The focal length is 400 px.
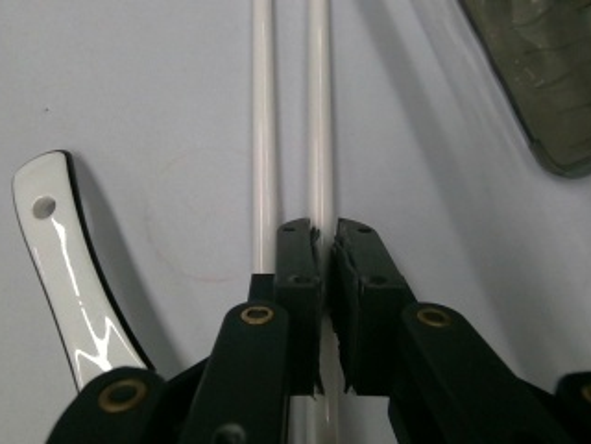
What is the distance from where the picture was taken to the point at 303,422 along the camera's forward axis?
0.086m

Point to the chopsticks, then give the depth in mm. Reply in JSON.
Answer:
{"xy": [316, 121], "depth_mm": 119}

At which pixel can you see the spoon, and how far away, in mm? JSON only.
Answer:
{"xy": [65, 269], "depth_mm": 99}

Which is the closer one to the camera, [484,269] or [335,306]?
[335,306]

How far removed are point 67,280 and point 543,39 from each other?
136mm

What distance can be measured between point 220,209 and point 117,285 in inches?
1.36

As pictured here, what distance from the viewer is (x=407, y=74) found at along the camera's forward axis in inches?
4.87

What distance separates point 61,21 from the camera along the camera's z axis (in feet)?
0.400

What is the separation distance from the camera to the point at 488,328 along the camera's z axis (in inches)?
4.35

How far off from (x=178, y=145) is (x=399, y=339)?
0.082 metres

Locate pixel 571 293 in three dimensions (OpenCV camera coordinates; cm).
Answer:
(7.7, 2.0, 11.3)

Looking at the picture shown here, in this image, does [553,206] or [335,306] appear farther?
[553,206]

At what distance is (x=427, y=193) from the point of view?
0.383 feet

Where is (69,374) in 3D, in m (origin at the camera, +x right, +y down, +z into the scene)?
(-0.059, 0.040, 0.102)

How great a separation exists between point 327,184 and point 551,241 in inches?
2.60

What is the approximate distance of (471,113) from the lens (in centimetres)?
12.2

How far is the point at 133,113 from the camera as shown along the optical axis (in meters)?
0.117

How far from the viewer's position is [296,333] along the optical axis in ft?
0.237
